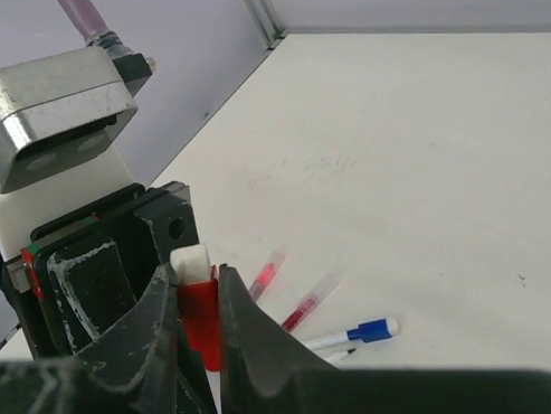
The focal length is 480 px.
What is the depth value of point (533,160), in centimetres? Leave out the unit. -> 44.8
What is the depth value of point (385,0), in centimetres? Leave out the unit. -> 67.0
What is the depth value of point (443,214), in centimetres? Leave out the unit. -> 44.9
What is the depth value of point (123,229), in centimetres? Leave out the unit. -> 16.4
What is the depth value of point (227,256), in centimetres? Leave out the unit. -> 51.8
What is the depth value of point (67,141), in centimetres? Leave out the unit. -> 13.3
